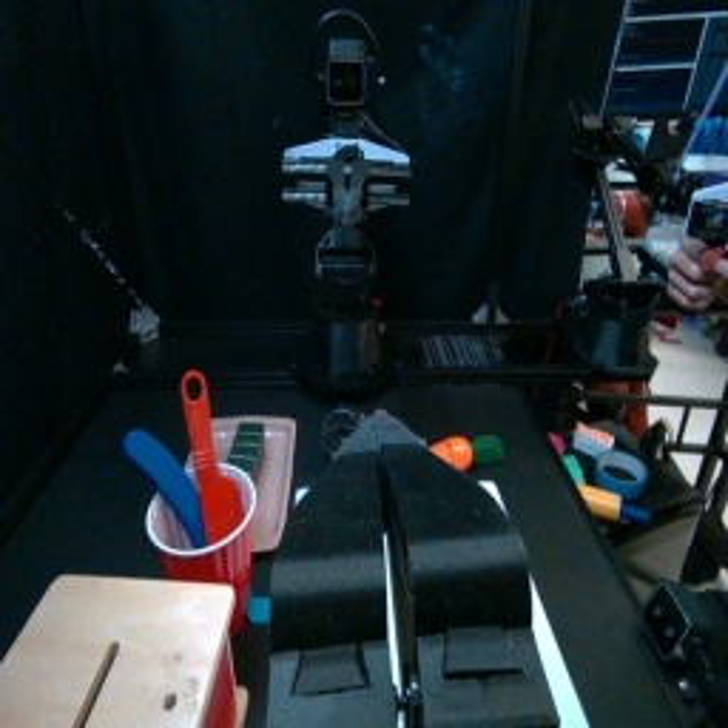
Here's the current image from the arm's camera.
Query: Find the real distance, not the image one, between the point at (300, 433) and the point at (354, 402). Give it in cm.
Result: 10.6 cm
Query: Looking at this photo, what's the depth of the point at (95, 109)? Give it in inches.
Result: 28.7 in
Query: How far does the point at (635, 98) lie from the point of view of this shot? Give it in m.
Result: 2.696 m
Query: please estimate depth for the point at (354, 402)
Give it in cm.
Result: 72.0 cm
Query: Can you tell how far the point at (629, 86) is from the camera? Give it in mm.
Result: 2670 mm
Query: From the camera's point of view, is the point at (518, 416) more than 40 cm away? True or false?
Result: true
